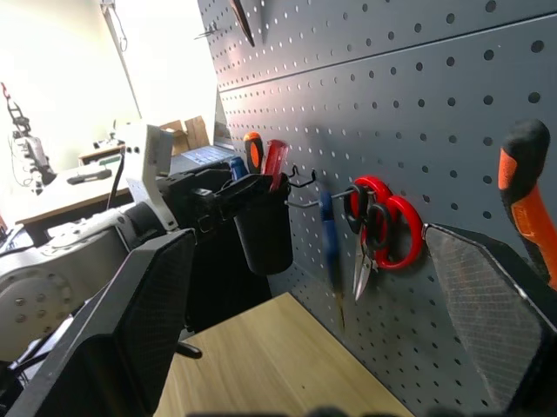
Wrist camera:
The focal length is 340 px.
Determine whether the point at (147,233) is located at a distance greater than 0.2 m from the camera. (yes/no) yes
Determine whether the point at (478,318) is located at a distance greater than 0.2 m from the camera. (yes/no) no
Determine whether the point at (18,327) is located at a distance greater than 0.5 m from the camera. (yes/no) no
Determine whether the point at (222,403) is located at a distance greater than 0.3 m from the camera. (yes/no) yes
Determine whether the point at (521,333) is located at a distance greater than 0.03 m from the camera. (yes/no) yes
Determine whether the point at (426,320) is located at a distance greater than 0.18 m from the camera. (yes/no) yes
